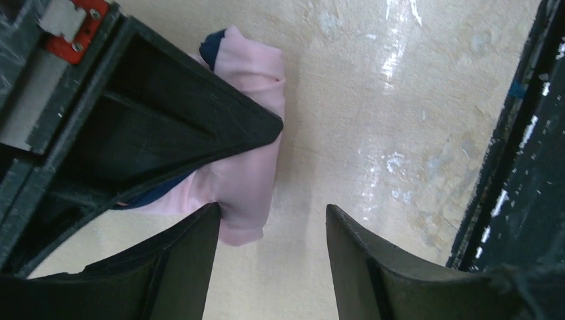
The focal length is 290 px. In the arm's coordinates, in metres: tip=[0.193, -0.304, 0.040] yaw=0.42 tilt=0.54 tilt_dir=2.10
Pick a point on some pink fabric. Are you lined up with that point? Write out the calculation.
Pink fabric: at (232, 181)
Spot straight below the gripper: (274, 201)
Offset right in the image ≈ -0.020 m
Offset up in the image ≈ 0.014 m
Image right, in the arm's axes = (cos(yaw), sin(yaw)) = (cos(0.42), sin(0.42)) = (0.913, 0.408)
Image up, in the arm's axes = (-sin(yaw), cos(yaw)) = (-0.408, 0.913)
Move = offset right * image right + offset up * image up = -0.020 * (0.913, 0.408) + 0.014 * (-0.408, 0.913) = (-0.024, 0.005) m
Target = tip + move = (0.193, -0.304) + (-0.024, 0.005) = (0.169, -0.299) m
Distance to move = sqrt((-0.024)^2 + 0.005^2) = 0.025 m
Lined up (within 0.02 m)? 0.025 >= 0.02, so no
